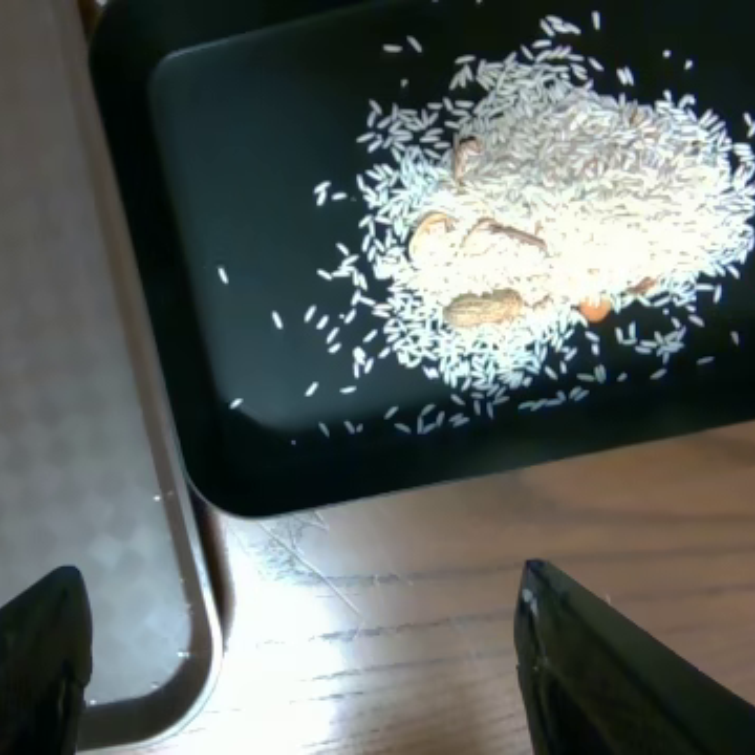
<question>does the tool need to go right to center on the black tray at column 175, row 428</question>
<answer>no</answer>
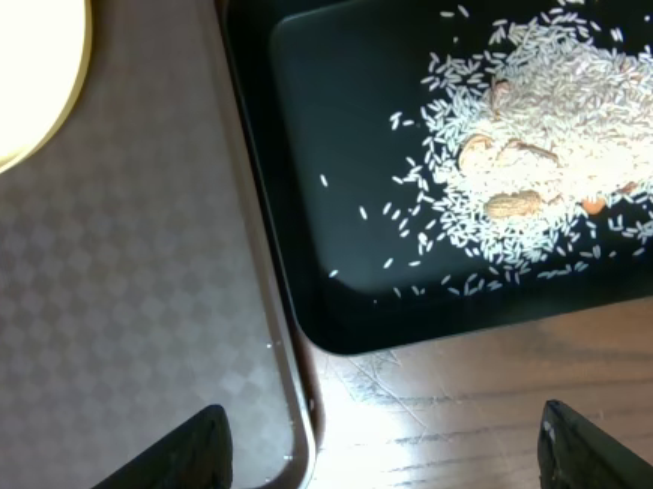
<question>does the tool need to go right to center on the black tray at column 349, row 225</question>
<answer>no</answer>
